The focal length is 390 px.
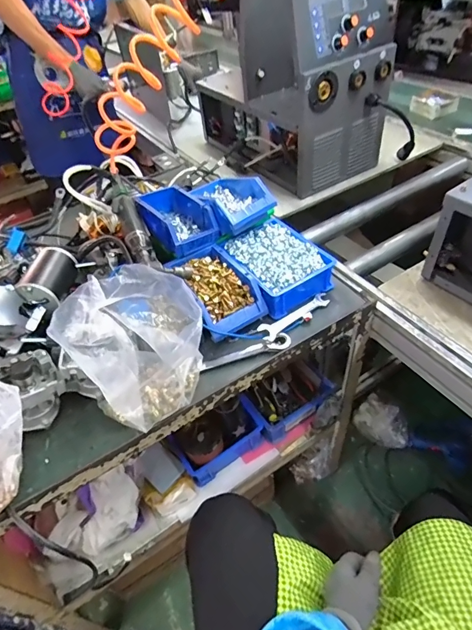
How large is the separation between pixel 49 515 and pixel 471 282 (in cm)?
95.0

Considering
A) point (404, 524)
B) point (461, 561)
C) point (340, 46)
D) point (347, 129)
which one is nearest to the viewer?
point (461, 561)

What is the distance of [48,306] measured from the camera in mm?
638

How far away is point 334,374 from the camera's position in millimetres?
1183

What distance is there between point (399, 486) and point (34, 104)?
1758mm

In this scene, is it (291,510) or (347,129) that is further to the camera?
(291,510)

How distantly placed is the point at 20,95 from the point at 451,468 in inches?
74.20

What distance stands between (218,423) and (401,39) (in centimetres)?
182.9

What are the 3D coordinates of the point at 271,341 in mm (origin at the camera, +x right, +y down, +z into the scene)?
(61, 46, 660)

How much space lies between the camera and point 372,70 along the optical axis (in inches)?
35.62

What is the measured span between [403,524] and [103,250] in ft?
2.483

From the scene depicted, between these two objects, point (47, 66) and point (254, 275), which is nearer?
point (254, 275)

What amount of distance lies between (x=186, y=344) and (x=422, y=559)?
1.605 feet

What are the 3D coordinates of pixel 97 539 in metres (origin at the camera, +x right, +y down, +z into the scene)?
(-0.272, 0.440, 0.755)

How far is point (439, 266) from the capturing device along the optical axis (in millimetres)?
739

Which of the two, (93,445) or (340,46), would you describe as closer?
(93,445)

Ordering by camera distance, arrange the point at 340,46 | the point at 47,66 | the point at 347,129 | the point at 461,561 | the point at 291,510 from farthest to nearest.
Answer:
the point at 47,66, the point at 291,510, the point at 347,129, the point at 340,46, the point at 461,561

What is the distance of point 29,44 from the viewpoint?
1.286 meters

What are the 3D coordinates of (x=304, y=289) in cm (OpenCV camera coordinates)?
(12.9, -4.8, 73.2)

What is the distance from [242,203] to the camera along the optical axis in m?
0.800

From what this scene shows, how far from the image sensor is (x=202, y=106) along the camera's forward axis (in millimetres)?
1276

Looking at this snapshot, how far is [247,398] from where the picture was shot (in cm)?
95.0

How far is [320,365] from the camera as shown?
40.07 inches
